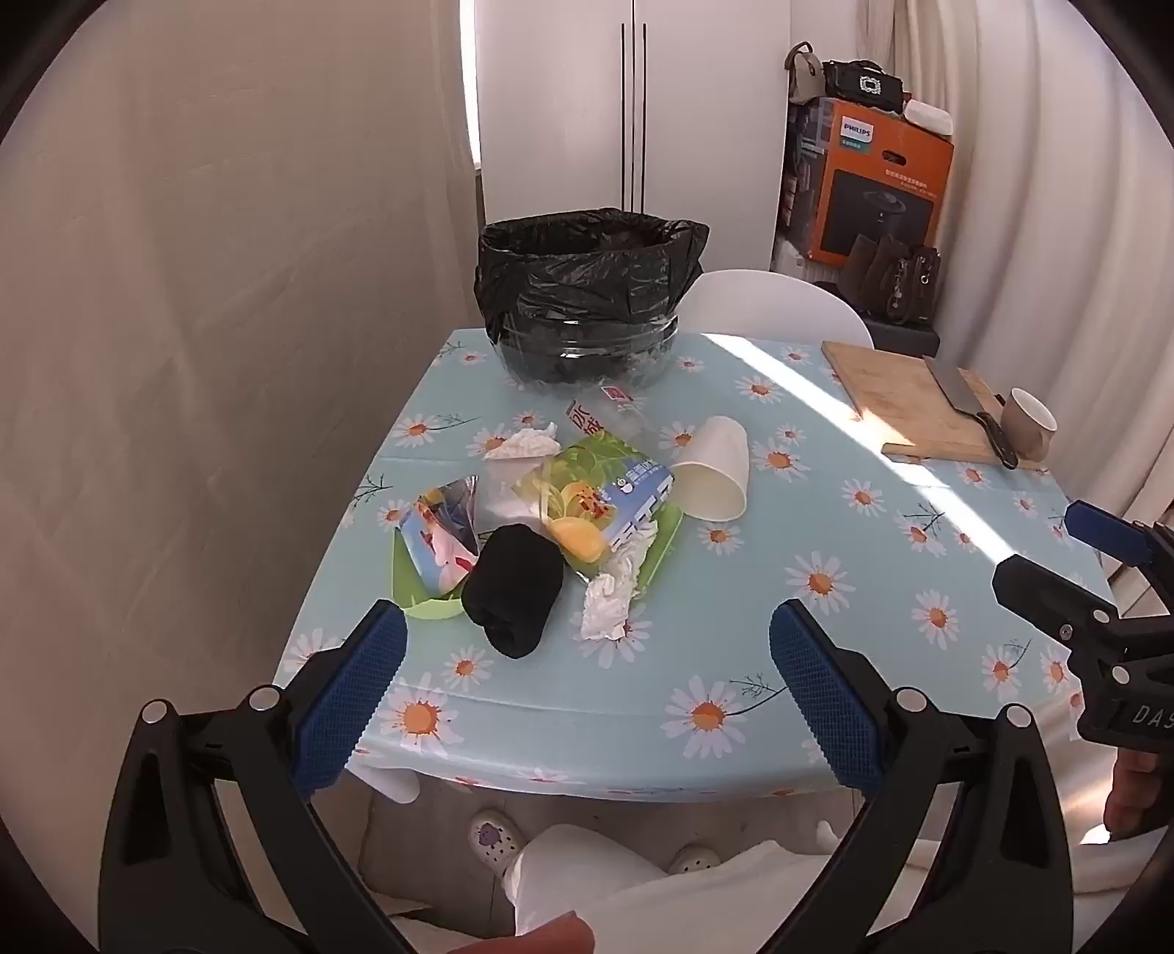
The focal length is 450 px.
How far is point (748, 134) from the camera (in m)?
1.061
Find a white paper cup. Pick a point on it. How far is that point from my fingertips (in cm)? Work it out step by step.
Where the fingertips would meet: at (585, 595), depth: about 13.1 cm
White paper cup: at (711, 475), depth: about 37.7 cm
Ahead = object depth - fingertip depth = 37.7 - 13.1 = 24.6 cm
Right of the fingertips: about 10.8 cm
Down from the fingertips: about -3.7 cm
Straight-line distance = sqrt(ahead^2 + right^2 + down^2) = sqrt(24.6^2 + 10.8^2 + (-3.7)^2) = 27.1 cm
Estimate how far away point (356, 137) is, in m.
0.569
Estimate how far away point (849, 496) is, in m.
0.418
